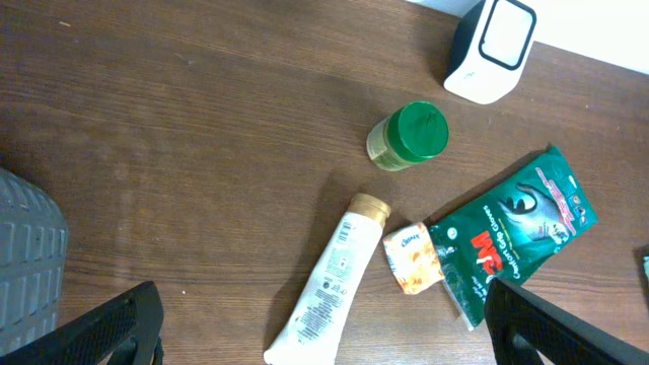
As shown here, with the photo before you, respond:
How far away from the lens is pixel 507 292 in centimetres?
8.6

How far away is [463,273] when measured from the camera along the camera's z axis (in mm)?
436

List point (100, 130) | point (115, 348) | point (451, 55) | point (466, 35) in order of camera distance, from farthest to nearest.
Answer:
point (451, 55), point (466, 35), point (100, 130), point (115, 348)

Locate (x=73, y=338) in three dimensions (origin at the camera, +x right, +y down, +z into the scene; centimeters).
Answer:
(-4.9, 3.0, 6.4)

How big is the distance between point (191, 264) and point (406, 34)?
422mm

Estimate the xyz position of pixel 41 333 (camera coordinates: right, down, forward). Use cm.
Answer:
(-21.3, 11.2, 24.4)

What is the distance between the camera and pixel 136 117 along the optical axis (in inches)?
13.88

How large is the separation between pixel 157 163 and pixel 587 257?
2.105 feet

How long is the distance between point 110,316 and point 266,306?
12.17 inches

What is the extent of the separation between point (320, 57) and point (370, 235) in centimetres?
24.0

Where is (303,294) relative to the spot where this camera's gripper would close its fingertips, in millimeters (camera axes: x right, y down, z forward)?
(-23, 88, 266)

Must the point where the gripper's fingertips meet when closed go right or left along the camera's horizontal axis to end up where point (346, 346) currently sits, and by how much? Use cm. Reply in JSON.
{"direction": "right", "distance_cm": 2.6}

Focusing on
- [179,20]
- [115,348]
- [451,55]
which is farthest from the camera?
[451,55]

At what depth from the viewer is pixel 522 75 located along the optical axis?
543 mm

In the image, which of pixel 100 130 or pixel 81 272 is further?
pixel 100 130

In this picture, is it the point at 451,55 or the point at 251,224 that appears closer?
the point at 251,224

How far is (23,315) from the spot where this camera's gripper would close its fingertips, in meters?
0.23

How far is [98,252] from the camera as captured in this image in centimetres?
32.2

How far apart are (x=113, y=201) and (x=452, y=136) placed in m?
0.44

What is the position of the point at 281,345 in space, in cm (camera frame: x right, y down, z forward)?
(-4.6, 16.9, 34.3)

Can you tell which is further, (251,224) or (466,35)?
(466,35)

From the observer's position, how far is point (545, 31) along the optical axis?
55.0cm

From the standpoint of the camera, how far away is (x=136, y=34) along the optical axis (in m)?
0.36

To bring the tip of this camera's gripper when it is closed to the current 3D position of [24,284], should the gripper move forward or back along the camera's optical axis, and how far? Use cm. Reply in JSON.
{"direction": "forward", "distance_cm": 11.6}

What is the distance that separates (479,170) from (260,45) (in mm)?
352

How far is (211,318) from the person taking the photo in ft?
1.13

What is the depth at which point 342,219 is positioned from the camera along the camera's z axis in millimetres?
378
